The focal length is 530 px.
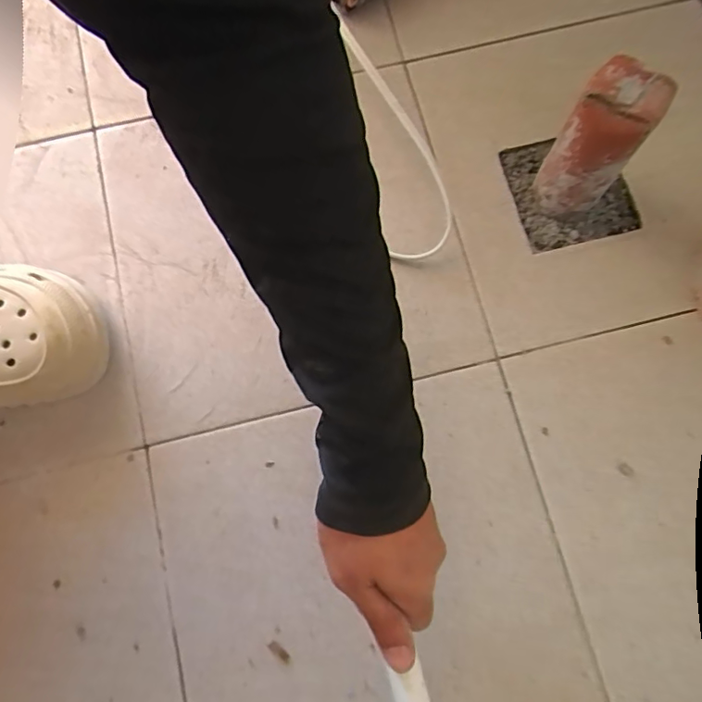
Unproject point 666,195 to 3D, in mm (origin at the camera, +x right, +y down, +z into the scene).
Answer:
(278, -137, 467)

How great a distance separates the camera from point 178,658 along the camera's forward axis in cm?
39.5

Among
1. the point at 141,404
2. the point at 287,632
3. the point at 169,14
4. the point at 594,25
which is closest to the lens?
the point at 169,14

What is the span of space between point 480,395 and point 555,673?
0.209 meters

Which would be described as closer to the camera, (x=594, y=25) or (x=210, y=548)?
(x=210, y=548)

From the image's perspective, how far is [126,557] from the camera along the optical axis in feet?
1.354

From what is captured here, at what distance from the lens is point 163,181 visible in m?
0.483

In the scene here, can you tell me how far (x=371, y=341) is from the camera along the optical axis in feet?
0.867

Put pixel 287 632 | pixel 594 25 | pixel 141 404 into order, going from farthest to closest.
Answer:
pixel 594 25, pixel 141 404, pixel 287 632

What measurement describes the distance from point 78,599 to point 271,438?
189mm

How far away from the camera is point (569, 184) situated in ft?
1.391

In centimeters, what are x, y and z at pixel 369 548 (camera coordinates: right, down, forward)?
(1.0, 10.8, 28.8)

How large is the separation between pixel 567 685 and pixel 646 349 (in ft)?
0.877

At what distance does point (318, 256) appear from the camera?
0.245 metres

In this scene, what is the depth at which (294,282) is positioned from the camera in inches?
9.93

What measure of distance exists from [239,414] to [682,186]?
0.434 meters

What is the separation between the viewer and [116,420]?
435 millimetres

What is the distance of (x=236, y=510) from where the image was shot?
418 millimetres

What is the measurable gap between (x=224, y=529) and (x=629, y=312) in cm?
37.8

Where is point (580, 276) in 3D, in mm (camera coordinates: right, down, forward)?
(197, -64, 455)

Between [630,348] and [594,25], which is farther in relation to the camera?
[594,25]

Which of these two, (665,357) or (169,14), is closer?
(169,14)

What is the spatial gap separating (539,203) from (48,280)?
0.417 metres
